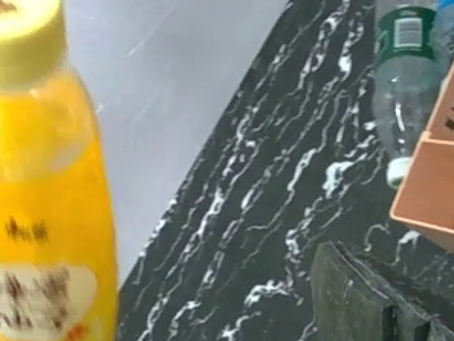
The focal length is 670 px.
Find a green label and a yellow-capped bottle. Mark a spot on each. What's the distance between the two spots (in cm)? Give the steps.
Green label: at (402, 35), depth ≈ 59.4 cm
Yellow-capped bottle: at (20, 155), depth ≈ 20.0 cm
Difference across the image ≈ 28.2 cm
Depth difference = 59.4 - 20.0 = 39.4 cm
Distance = sqrt(difference across the image^2 + depth difference^2) = sqrt(28.2^2 + 39.4^2) = 48.5 cm
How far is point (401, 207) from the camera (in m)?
0.48
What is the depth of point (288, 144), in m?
0.76
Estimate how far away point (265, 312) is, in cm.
67.8
